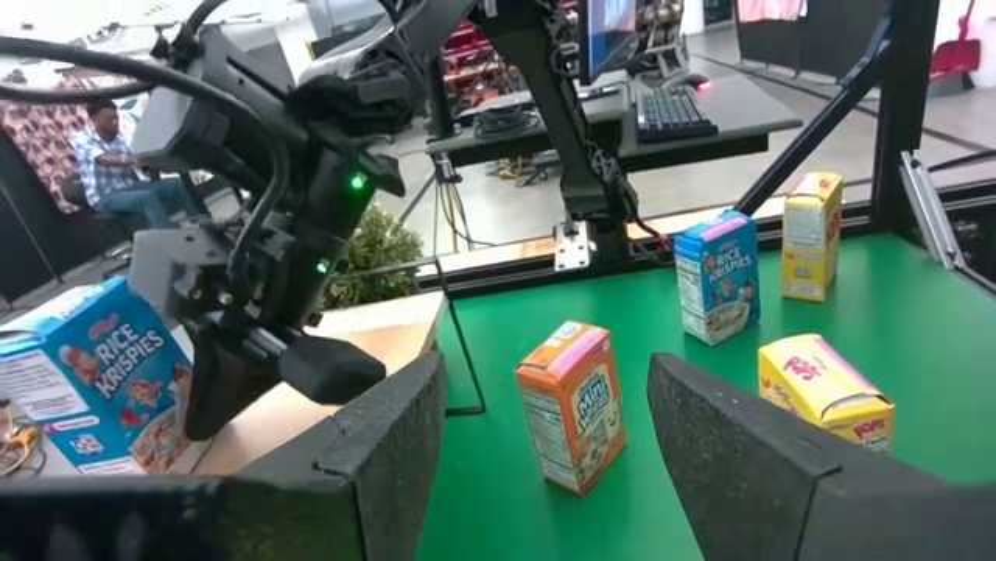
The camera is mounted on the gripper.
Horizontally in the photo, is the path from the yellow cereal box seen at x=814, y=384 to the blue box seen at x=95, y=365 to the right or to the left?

left

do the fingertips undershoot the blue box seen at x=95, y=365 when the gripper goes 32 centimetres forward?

No

